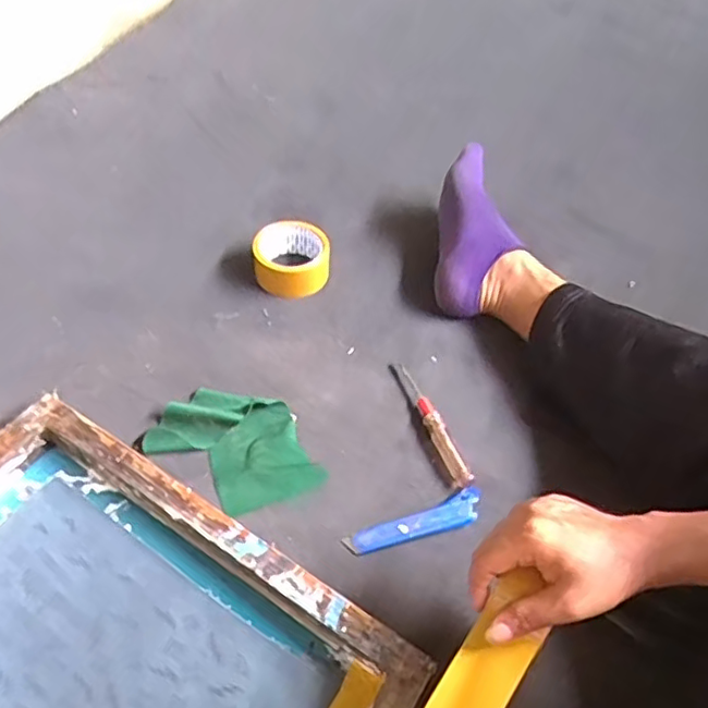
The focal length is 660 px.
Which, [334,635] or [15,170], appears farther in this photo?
[15,170]

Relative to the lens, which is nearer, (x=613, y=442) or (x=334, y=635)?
(x=334, y=635)

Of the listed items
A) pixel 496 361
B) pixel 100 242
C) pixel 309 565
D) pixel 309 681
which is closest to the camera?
pixel 309 681

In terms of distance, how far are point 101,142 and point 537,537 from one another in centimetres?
86.3

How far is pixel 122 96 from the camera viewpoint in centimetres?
105.1

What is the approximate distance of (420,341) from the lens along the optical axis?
2.546 ft

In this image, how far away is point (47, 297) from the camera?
0.80 metres

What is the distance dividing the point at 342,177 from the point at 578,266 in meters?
0.37

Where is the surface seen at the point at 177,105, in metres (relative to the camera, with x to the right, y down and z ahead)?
(-0.282, -0.396, 1.053)

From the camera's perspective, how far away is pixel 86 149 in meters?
0.99

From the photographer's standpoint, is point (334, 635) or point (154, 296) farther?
point (154, 296)

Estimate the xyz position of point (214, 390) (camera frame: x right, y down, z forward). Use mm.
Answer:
(-152, 40, 721)

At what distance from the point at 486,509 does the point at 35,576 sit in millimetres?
427

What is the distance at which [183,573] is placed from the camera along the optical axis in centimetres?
60.7

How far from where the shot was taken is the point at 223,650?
0.57 m

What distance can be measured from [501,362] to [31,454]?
0.50 meters

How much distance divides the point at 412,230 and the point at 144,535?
20.59 inches

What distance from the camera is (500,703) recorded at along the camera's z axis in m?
0.47

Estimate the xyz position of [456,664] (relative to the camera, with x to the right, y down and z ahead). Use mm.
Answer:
(75, 226, 481)

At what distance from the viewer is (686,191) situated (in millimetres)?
1032

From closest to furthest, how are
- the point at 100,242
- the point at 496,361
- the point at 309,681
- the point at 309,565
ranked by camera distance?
1. the point at 309,681
2. the point at 309,565
3. the point at 496,361
4. the point at 100,242

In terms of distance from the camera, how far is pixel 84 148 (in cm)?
98.6

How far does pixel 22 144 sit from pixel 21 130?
26 millimetres
